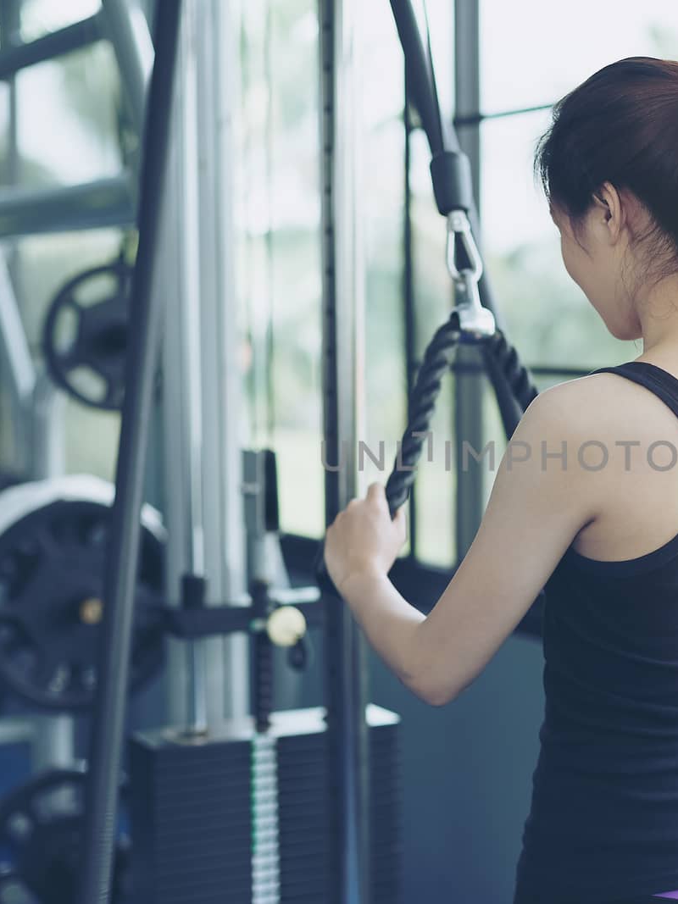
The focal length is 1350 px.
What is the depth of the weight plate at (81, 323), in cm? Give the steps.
Opposite edges: (122, 255), (106, 411)
Real size ~ 33.0 cm
Size in pixels = sqrt((122 - 106)**2 + (411 - 255)**2) = 157 px
Depth = focal length * real size / size in pixels = 1350 * 33.0 / 157 = 283.8 cm
